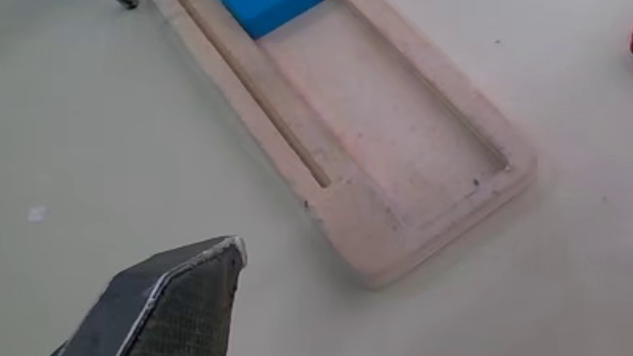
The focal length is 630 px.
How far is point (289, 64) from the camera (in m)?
0.201
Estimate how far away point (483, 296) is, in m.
0.152
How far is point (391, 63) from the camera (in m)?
0.193
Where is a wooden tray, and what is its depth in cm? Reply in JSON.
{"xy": [389, 146], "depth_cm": 17.7}
